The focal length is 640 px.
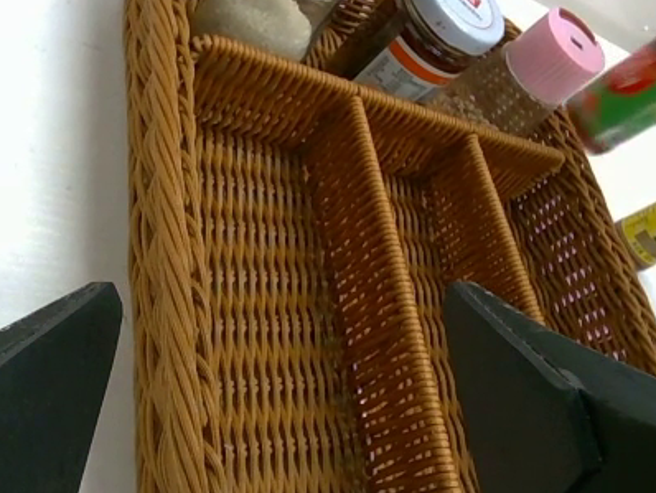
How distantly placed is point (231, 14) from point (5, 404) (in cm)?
26.3

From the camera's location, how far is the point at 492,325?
0.375 ft

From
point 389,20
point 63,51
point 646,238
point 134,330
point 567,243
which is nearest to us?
point 134,330

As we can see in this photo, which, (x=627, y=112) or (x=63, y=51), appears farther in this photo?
(x=627, y=112)

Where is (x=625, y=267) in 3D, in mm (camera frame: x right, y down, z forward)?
(176, 13, 388)

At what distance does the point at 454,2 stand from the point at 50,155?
21.6 cm

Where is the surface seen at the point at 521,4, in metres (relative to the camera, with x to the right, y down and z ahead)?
(0.204, -0.256, 0.676)

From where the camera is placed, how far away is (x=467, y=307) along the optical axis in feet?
0.43

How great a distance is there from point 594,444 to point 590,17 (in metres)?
0.82

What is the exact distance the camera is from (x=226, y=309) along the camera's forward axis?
0.28 meters

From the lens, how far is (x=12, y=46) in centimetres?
29.1

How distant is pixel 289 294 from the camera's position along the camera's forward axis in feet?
1.00

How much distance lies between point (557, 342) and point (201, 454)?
12.4 cm

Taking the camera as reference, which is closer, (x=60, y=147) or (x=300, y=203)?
(x=60, y=147)

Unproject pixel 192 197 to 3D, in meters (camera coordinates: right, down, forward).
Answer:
(-0.050, -0.018, 0.235)

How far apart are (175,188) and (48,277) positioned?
0.07m

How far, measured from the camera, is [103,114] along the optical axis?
30.2 centimetres

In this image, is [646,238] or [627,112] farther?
[646,238]

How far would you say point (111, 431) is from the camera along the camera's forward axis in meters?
0.24

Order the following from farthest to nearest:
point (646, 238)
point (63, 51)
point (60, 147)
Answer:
point (646, 238) > point (63, 51) > point (60, 147)

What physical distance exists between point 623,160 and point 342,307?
0.43 meters

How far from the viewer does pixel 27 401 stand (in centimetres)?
10.0

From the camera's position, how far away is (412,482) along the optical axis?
25.6 cm
